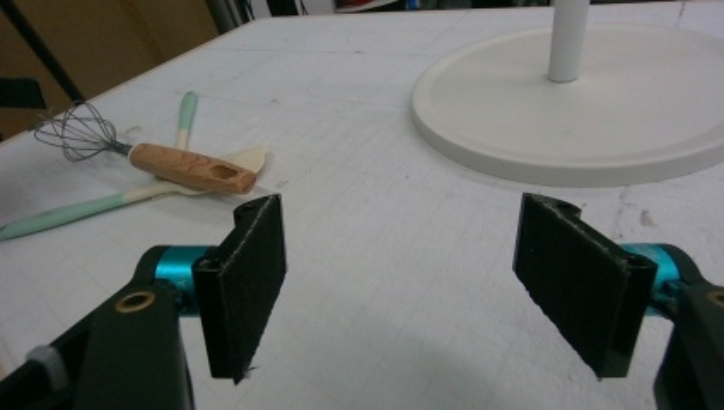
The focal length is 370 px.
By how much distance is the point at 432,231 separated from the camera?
7.30 inches

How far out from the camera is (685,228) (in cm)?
15.6

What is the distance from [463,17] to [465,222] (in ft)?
1.085

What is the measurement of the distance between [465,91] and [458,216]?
11.7cm

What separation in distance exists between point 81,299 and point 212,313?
19.1 centimetres

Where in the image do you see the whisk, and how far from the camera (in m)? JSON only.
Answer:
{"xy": [183, 168], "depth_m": 0.243}

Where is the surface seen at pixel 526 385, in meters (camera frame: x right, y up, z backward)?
(0.055, -0.061, -0.124)

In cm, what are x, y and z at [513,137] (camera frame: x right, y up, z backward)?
(8.6, 3.8, -21.0)

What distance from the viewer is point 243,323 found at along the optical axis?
0.073 m

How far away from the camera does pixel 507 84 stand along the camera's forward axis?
0.259 meters

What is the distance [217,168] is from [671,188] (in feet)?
0.806

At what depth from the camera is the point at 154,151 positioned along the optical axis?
0.866 feet

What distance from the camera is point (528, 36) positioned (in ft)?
1.032

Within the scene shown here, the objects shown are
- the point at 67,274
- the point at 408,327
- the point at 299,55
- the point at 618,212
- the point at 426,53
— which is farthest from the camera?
the point at 299,55

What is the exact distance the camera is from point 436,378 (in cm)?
13.2

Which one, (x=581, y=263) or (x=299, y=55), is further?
(x=299, y=55)

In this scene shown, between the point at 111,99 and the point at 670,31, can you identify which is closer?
the point at 670,31

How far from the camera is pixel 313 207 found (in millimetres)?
221
